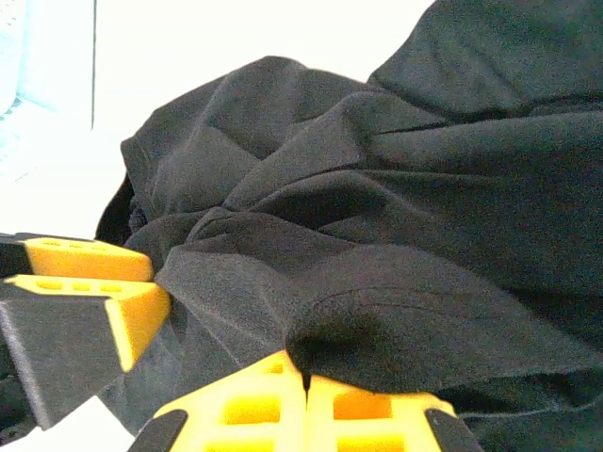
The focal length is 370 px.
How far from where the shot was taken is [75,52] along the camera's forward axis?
421mm

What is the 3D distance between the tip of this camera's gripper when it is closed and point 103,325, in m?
0.099

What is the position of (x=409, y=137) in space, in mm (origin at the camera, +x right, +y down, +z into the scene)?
(56, -48, 193)

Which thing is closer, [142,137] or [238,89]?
[238,89]

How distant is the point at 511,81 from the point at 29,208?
51.3 centimetres

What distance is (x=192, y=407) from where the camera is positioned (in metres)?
0.064

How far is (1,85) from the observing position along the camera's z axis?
0.336 metres

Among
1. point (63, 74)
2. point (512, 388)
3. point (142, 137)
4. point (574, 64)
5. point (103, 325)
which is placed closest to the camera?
point (512, 388)

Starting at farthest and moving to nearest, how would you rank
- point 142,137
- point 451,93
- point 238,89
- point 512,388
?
point 142,137 > point 238,89 > point 451,93 > point 512,388

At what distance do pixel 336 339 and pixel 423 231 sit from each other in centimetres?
10.0

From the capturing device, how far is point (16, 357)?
0.448ft

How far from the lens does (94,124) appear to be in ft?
1.366

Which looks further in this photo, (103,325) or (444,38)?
(444,38)

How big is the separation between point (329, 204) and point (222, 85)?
0.132m

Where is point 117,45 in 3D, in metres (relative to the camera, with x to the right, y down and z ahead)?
(-0.217, -0.217, 0.432)

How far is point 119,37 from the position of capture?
434mm

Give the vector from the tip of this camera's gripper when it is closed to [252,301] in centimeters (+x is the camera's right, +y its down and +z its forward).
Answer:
(-1.7, -1.1, 3.4)

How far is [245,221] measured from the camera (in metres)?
0.209

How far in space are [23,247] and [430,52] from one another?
25.0 cm

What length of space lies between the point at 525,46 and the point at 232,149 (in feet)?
0.557

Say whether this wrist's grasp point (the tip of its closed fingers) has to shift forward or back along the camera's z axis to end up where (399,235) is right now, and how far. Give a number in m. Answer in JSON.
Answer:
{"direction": "forward", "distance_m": 0.076}

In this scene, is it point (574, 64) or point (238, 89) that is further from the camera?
point (238, 89)

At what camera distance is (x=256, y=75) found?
266 millimetres

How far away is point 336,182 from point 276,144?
6.8cm

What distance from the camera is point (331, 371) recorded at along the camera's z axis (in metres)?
0.077

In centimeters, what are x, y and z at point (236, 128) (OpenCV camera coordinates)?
(-4.3, -6.8, 24.8)

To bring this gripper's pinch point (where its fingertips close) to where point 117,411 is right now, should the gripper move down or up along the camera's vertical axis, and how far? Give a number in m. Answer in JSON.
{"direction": "down", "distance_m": 0.102}
